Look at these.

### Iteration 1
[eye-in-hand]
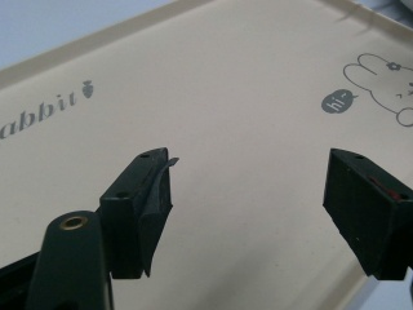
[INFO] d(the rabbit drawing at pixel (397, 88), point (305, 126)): 11 cm.

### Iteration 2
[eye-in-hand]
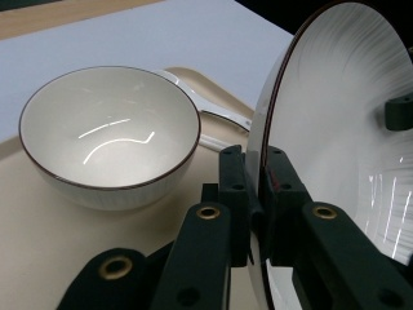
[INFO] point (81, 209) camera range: 26 cm.
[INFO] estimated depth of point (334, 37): 17 cm.
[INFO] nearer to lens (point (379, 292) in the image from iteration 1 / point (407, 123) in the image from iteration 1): Point (379, 292) in the image from iteration 1.
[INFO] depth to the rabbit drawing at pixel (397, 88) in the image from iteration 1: 27 cm.
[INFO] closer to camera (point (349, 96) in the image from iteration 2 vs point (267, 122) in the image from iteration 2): Point (267, 122) in the image from iteration 2.
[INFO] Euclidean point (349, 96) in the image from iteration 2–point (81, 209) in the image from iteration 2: 24 cm.
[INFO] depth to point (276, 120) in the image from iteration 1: 26 cm.
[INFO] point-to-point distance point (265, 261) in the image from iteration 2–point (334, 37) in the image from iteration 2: 14 cm.
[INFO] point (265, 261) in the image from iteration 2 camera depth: 8 cm.
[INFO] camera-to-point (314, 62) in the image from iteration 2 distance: 17 cm.
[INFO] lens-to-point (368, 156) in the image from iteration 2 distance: 22 cm.
